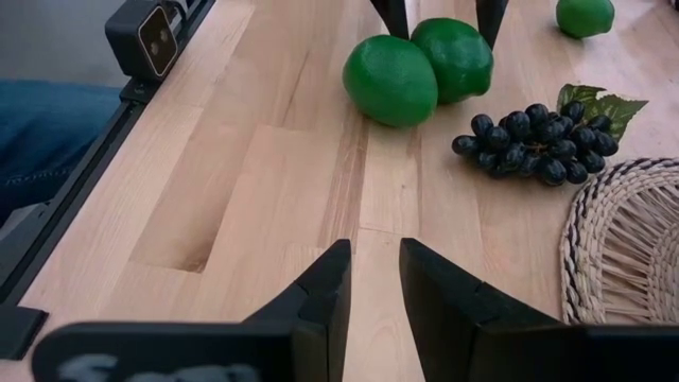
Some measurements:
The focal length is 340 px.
If the left and right halves of the photo were swapped, would the green leaf at pixel (x=613, y=106) end up in the right half? no
To line the green lime at pixel (x=387, y=74) up vertically with the green leaf at pixel (x=613, y=106) in the picture, must the green lime at pixel (x=387, y=74) slide to the left? no
